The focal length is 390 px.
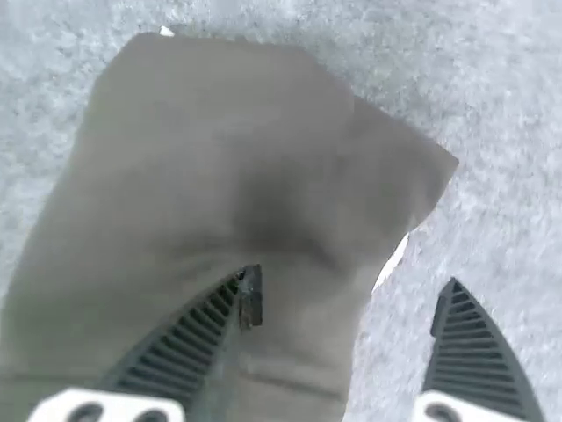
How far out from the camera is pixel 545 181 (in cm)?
27.2

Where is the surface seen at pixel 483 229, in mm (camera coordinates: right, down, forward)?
(127, 11, 262)

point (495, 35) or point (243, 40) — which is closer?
point (243, 40)

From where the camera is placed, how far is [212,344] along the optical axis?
98 mm

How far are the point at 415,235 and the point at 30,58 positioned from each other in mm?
218

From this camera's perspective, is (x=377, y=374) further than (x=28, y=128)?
Yes

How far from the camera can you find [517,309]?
0.922 ft

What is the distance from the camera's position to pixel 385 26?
21.8 centimetres

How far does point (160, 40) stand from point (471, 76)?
0.179m

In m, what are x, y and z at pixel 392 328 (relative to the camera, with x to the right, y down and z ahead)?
(0.065, 0.074, 0.251)

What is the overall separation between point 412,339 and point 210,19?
0.221 metres

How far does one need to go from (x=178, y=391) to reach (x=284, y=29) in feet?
0.581

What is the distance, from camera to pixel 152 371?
84 millimetres

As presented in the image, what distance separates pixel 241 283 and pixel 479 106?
0.201 m

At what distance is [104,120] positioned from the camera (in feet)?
0.565

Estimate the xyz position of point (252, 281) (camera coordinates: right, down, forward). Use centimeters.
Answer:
(-1.1, 2.2, 12.2)

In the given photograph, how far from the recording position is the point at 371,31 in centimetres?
21.6

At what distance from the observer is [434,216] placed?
0.814 feet

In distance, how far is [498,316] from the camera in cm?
27.7

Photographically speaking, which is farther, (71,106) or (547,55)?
(547,55)
